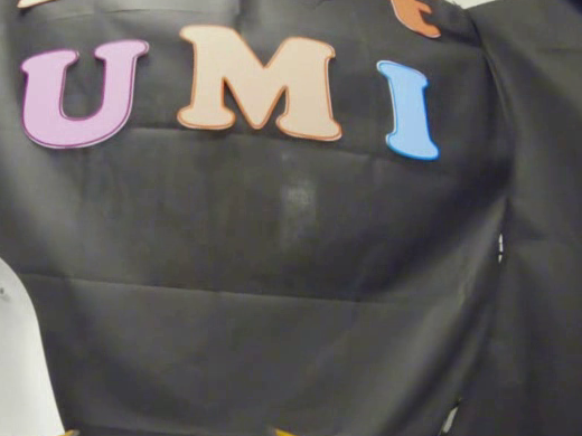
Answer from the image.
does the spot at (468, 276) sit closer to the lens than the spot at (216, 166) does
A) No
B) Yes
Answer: A)
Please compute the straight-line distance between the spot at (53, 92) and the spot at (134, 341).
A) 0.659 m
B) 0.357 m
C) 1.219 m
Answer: A)
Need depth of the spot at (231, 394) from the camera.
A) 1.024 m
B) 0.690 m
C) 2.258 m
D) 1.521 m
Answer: B)
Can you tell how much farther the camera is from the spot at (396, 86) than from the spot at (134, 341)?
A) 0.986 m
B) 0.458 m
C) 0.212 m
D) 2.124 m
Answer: C)
